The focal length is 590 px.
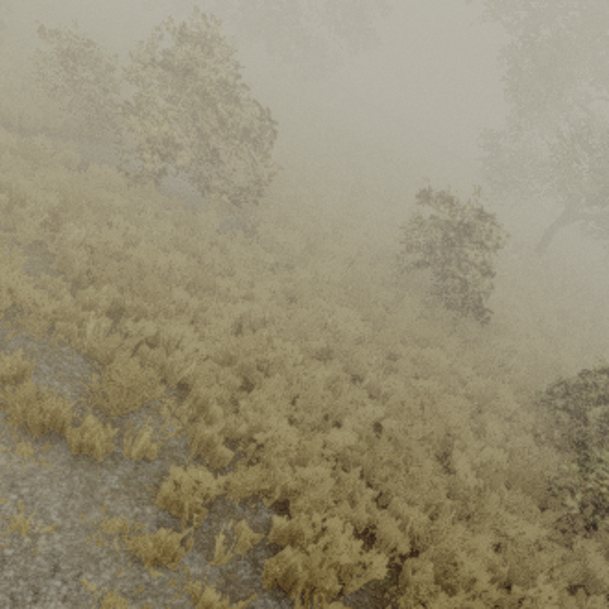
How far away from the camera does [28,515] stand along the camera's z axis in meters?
5.39

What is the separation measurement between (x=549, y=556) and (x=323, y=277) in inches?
287

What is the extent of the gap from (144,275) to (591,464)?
759 cm

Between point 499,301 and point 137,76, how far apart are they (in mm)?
10652

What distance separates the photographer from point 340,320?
11264mm

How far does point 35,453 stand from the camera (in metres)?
6.05

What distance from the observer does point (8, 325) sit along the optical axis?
24.9 ft

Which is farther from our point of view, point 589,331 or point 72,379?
point 589,331

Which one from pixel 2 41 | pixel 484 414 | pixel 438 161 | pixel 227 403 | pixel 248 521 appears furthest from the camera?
pixel 438 161

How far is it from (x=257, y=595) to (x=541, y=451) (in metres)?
6.89

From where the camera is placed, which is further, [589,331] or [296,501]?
[589,331]

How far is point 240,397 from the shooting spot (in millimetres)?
8393

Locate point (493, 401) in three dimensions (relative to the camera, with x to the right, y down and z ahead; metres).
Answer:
(3.65, 1.87, 10.88)

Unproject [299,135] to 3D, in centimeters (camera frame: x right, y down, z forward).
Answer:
(-4, -728, 2671)

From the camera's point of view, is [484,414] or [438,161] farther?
[438,161]

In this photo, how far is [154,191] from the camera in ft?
42.2

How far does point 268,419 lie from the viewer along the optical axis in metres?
7.63

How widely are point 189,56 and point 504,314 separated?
9.59m

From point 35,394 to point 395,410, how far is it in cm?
512

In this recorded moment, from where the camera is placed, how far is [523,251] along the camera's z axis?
81.6 ft

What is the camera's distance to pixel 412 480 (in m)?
7.67

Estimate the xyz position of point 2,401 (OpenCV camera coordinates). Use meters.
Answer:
(-2.92, 0.98, 6.08)

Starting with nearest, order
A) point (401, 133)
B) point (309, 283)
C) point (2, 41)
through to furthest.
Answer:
1. point (309, 283)
2. point (2, 41)
3. point (401, 133)
